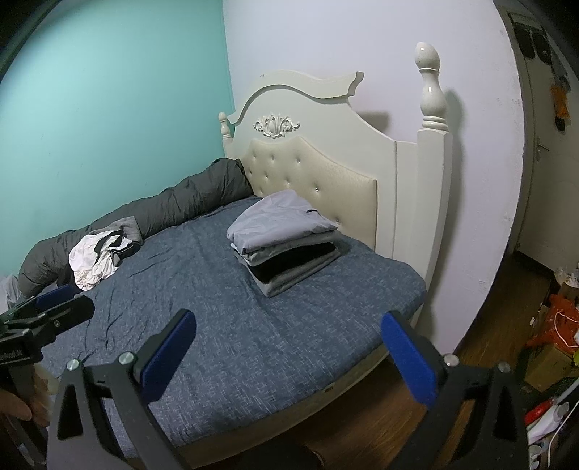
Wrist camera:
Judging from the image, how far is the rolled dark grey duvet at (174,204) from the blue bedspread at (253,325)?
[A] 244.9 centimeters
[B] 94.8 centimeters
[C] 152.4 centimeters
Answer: B
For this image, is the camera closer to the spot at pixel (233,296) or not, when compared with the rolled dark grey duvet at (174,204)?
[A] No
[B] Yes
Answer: B
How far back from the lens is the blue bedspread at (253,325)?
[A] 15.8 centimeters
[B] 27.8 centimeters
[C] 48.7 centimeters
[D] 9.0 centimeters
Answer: C
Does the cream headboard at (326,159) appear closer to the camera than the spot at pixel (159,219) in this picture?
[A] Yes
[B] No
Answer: A
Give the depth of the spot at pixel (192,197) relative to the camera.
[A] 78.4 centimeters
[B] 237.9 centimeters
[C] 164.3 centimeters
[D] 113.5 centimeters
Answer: D
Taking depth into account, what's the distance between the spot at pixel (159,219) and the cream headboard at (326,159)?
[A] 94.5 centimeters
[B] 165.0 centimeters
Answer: A
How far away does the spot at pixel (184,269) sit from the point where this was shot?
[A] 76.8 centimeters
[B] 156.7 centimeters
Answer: A
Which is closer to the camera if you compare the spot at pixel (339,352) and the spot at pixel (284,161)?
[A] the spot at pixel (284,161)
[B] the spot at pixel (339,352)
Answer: B
